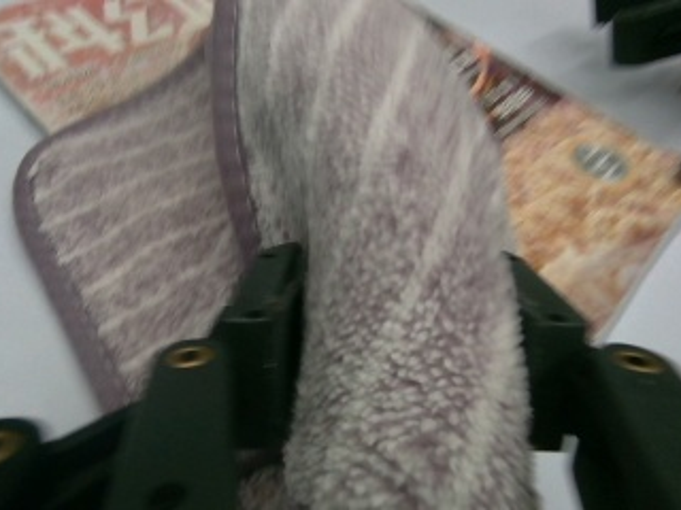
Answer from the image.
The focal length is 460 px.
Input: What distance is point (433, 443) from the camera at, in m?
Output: about 0.059 metres
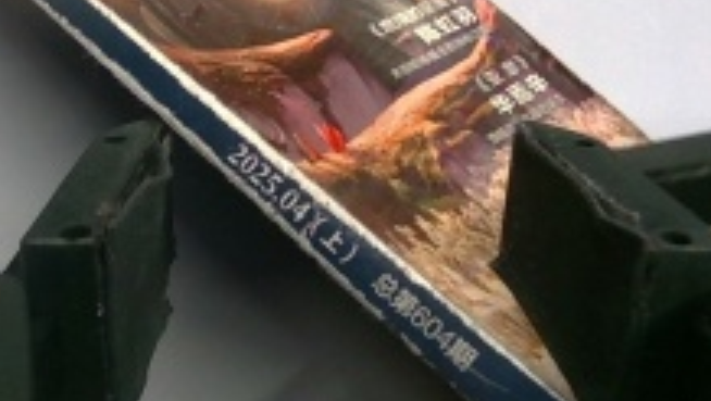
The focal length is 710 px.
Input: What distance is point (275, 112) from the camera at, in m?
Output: about 0.186 metres
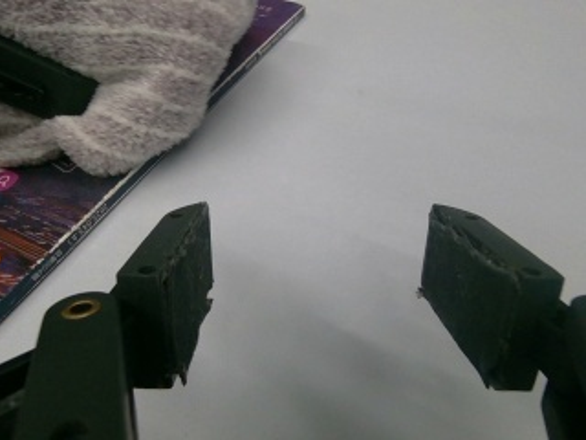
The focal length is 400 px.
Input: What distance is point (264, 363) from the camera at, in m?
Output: about 0.119 metres
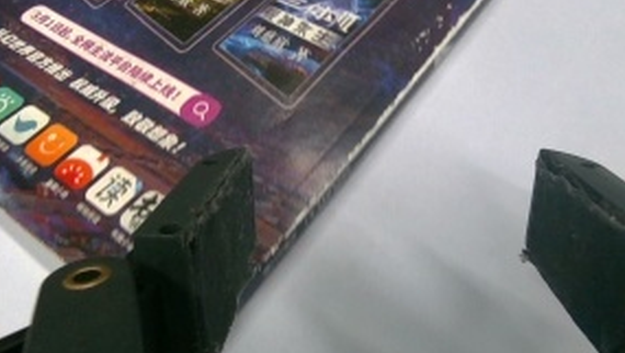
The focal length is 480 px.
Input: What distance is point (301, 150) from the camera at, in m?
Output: about 0.137 metres
